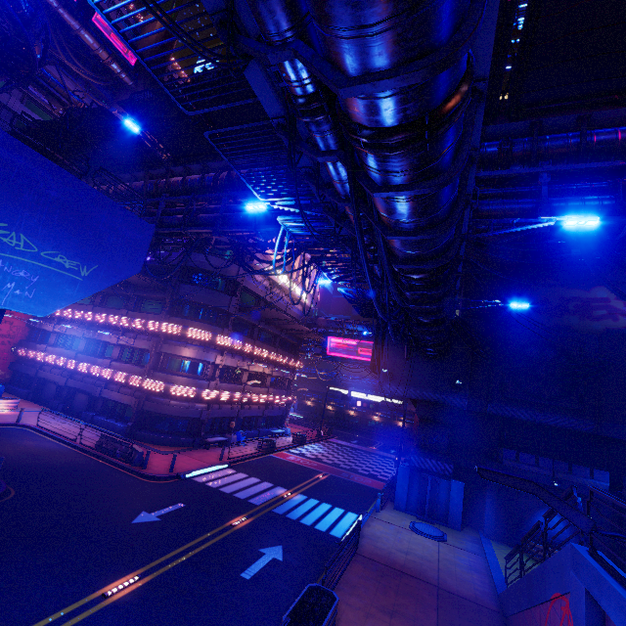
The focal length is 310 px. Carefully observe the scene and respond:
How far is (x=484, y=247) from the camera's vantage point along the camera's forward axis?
13352 mm

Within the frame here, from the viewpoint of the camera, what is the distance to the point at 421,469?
21.1 m

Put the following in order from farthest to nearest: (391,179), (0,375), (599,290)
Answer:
1. (0,375)
2. (599,290)
3. (391,179)

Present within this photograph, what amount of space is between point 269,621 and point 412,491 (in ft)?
45.7

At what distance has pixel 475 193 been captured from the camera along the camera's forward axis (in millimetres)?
13516

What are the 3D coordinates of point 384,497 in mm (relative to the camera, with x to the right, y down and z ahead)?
(5207, 13355, 22672)

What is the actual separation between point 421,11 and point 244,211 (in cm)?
1659

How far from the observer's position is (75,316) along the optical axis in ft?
101

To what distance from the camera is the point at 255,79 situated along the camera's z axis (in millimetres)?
5875

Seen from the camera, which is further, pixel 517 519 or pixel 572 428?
pixel 572 428

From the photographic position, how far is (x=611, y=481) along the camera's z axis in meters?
18.8

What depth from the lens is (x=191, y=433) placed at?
25.9 meters

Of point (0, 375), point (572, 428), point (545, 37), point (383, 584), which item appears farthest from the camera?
point (0, 375)

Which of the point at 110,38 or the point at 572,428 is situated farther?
the point at 110,38

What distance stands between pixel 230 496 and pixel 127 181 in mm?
22666

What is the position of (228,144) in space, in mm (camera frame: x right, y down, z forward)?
(-4794, -9560, 17734)

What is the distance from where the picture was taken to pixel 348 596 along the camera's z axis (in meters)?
10.9

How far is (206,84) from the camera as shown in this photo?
14.3 m

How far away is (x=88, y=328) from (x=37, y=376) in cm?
726

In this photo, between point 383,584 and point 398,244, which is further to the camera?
point 383,584

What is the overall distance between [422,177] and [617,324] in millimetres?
24329

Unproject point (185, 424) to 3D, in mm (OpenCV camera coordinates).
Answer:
(-10648, 9342, 26109)

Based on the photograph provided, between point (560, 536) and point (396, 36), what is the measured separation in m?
24.5
